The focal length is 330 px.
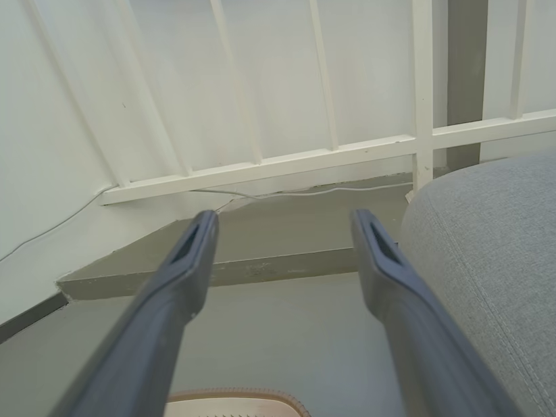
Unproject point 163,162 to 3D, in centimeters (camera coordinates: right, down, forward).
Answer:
(-35.3, -14.2, 100.5)

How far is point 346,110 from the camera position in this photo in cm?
98.6

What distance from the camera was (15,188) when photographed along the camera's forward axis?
2.566ft

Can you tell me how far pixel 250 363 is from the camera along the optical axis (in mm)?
653

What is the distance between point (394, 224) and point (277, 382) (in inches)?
17.24

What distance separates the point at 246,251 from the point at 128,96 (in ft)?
1.765

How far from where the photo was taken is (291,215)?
3.101 feet

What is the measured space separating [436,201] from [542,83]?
0.601 metres

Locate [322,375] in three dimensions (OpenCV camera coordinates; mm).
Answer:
(79, 297, 599)

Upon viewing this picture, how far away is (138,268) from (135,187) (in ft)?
0.721

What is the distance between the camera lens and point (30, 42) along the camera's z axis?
0.719 metres

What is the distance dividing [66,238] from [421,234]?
2.947 feet

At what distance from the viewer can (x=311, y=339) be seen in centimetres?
66.8

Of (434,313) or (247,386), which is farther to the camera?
(247,386)

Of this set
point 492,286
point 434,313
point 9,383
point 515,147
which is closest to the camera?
point 434,313

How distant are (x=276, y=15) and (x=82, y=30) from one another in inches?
19.60

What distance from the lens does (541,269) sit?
27.5 centimetres

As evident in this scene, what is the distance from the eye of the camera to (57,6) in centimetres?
72.9

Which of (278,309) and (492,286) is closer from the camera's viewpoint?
(492,286)

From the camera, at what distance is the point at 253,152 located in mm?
820

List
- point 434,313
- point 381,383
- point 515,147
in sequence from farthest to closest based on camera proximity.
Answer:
point 515,147 > point 381,383 > point 434,313

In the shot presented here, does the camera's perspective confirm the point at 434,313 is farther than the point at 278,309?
No

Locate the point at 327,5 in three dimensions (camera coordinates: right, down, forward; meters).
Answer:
(0.132, -0.536, 0.843)
